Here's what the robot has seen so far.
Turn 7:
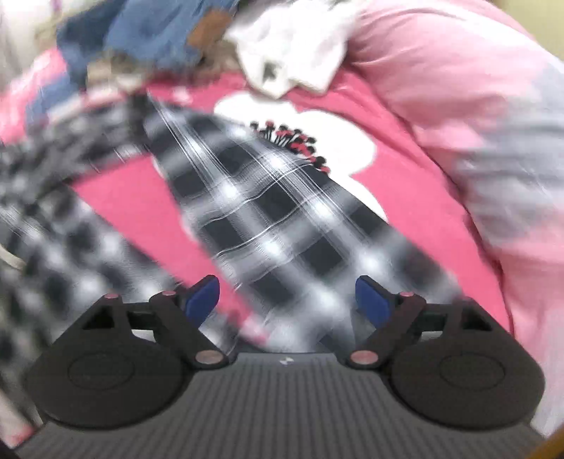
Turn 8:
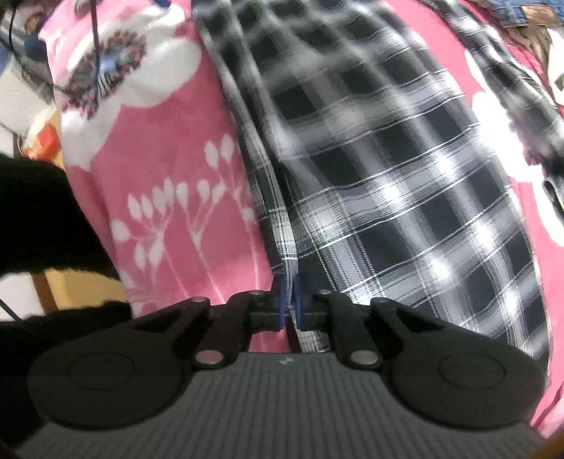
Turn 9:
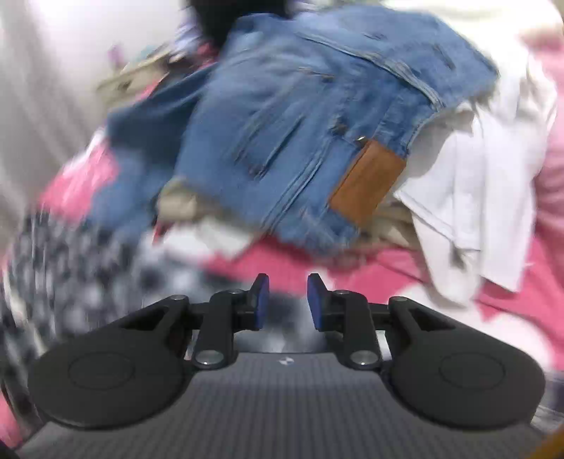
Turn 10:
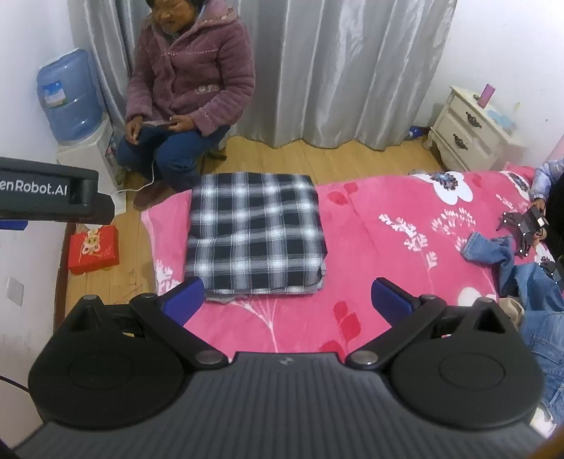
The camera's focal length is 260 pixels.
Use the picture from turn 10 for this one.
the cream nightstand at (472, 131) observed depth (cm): 123
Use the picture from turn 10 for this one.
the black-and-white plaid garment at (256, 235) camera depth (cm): 47
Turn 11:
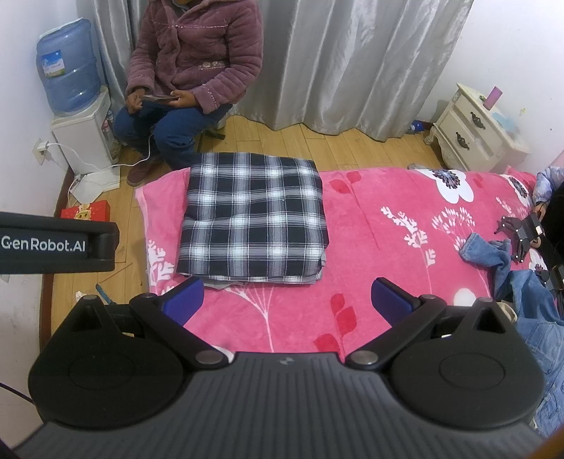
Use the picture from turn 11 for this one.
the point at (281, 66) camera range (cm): 110
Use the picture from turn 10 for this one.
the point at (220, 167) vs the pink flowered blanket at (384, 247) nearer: pink flowered blanket at (384, 247)
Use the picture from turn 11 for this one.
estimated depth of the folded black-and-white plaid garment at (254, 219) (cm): 45
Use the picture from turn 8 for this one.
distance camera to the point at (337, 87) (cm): 19
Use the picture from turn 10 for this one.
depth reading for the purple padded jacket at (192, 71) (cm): 75
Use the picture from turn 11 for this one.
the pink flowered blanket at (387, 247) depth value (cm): 57
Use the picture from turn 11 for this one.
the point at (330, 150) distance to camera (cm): 142
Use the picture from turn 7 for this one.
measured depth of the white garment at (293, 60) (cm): 28
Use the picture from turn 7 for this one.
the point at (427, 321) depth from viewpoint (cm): 8
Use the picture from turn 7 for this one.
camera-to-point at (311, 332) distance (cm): 16
